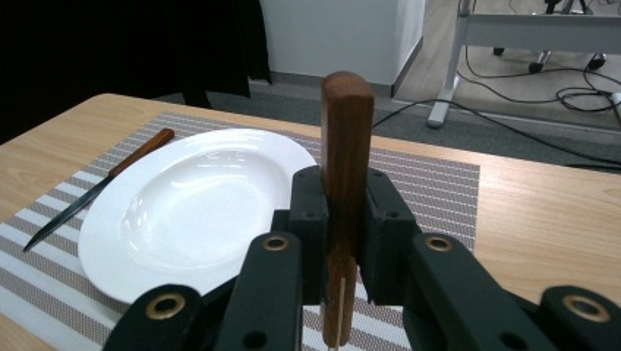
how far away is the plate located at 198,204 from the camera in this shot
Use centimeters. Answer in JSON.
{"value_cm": 31.9}
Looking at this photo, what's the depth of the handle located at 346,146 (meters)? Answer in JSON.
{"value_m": 0.076}
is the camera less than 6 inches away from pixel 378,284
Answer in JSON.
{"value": true}
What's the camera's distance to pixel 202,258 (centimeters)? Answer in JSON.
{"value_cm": 26.8}
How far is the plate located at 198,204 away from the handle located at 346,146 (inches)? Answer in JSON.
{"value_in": 10.8}
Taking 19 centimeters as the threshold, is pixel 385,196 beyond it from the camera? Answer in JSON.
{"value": false}
